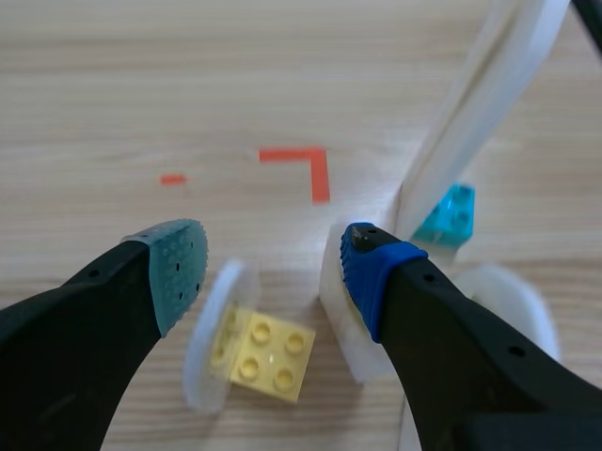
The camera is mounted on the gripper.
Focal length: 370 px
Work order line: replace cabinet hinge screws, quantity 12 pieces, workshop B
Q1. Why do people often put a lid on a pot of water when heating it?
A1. A lid keeps heat in, so the water boils sooner.

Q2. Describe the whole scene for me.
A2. Two dark gripper fingers, one with a pale teal tip and one with a blue tip, reach over a pale wood-look surface. Near them are a yellow studded brick, a turquoise piece and several white parts, including a tall upright one. Red marks are visible on the surface further back.

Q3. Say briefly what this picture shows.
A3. It shows a gripper's view of a light wooden-looking surface with a few toy-like bricks and white parts on it.

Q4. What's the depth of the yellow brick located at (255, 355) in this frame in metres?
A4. 0.181 metres

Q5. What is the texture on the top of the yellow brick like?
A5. It is covered with raised round studs.

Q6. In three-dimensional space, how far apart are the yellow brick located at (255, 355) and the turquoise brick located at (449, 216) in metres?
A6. 0.128 metres

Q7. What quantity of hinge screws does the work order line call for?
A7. It calls for 12 pieces.

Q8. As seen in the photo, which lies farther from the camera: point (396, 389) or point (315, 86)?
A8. point (315, 86)

